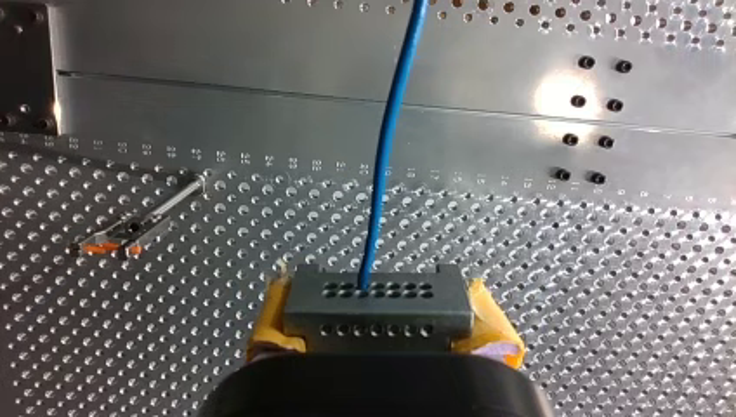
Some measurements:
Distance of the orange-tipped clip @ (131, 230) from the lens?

About 31.7 centimetres.

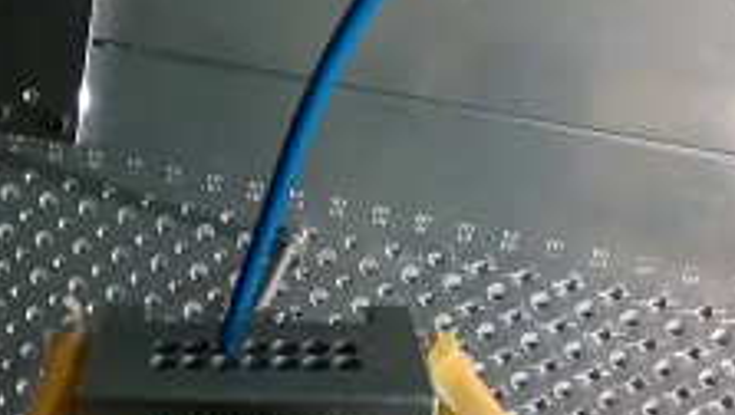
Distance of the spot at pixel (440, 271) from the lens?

About 47.1 centimetres.

